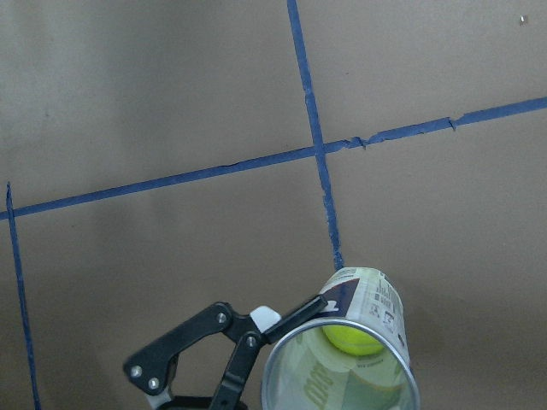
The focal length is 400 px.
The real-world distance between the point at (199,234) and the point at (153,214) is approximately 6.1cm.
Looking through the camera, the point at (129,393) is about 45.7cm away.
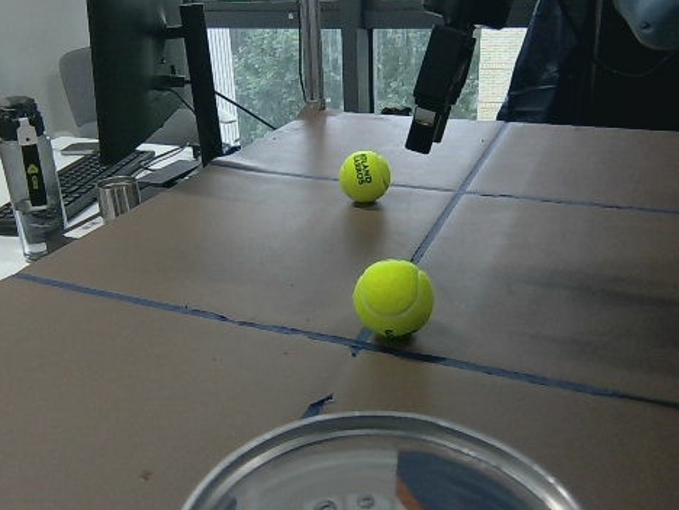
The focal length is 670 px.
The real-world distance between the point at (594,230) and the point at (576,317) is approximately 21.3cm.
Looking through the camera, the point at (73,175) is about 127.4cm away.
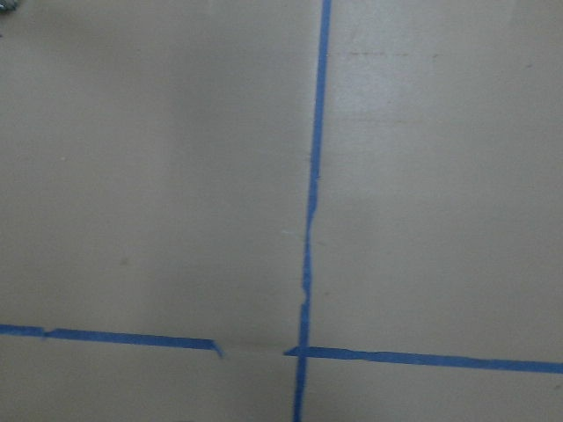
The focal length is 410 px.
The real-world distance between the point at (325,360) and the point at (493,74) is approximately 35.6cm.
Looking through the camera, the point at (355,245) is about 42.0cm away.
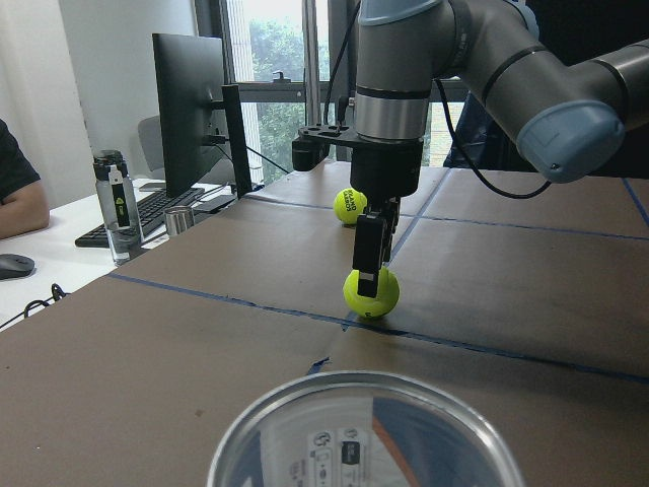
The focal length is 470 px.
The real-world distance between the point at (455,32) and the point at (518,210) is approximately 59.3cm.
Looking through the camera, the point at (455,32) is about 42.4cm away.
